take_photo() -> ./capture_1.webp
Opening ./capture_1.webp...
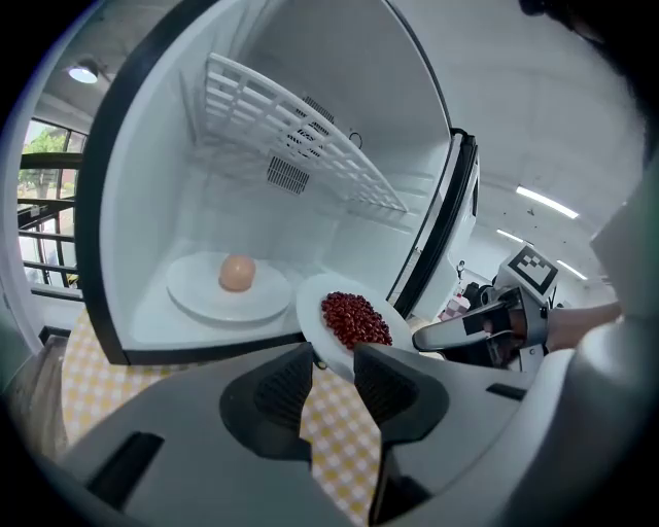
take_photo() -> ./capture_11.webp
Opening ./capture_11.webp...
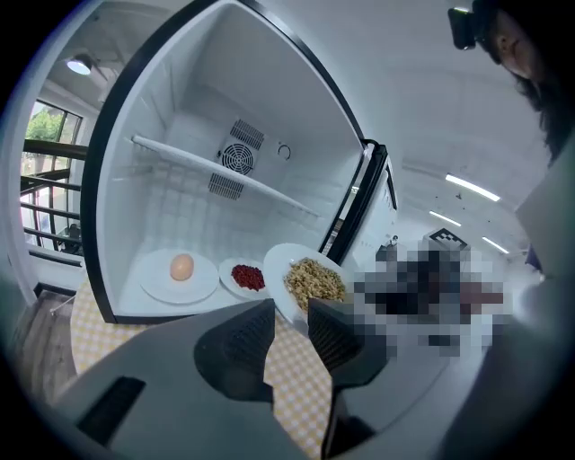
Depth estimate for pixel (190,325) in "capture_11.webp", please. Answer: The camera is 56 millimeters from pixel (190,325) in "capture_11.webp".
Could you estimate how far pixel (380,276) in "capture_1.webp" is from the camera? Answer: Roughly 326 millimeters.
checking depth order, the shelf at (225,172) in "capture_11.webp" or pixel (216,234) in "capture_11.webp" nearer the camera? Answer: The closer one is the shelf at (225,172) in "capture_11.webp".
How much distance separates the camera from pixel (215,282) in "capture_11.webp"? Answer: Looks like 235 millimeters.
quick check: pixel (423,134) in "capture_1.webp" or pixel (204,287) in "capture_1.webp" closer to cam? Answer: Pixel (204,287) in "capture_1.webp" is closest.
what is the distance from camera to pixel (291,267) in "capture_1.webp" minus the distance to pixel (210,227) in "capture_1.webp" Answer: By about 110 millimeters.
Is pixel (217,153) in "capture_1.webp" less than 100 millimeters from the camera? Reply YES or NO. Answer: NO.
